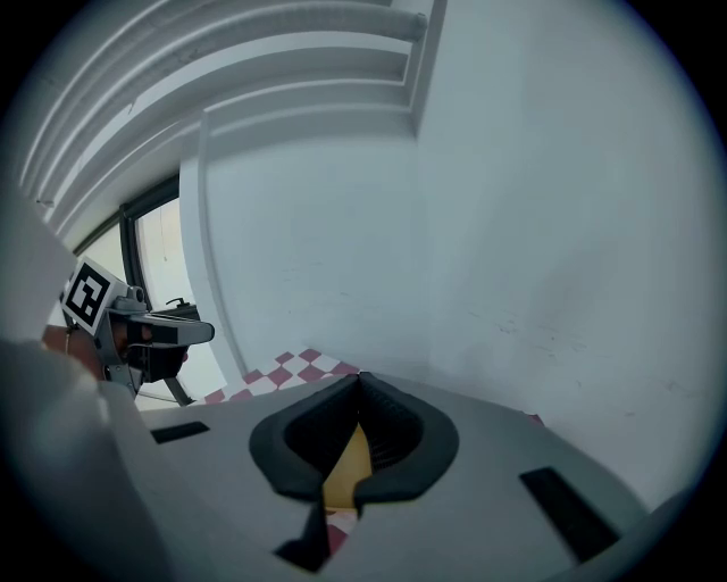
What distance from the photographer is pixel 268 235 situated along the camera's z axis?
601 millimetres

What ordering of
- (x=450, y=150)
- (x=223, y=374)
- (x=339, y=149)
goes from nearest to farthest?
1. (x=450, y=150)
2. (x=339, y=149)
3. (x=223, y=374)

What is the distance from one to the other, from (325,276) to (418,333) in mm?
513

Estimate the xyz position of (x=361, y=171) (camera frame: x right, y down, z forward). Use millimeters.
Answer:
(-4, -461, 608)

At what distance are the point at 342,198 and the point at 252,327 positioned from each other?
657 mm

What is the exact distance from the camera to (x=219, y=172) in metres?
0.504

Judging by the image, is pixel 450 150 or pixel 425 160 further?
pixel 425 160

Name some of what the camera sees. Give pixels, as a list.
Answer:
- container (347,466)

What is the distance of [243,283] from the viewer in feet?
2.030

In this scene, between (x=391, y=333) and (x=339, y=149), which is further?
(x=391, y=333)

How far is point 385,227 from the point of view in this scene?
67.0 centimetres

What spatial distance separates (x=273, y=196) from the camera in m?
0.573

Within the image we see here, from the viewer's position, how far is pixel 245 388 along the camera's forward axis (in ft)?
1.412

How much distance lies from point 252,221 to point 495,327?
0.900 m

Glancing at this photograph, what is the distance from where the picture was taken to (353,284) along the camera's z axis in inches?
27.40

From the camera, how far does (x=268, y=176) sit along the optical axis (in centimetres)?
55.3

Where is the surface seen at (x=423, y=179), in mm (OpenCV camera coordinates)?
(258, -461, 641)

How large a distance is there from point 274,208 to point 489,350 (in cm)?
88.6
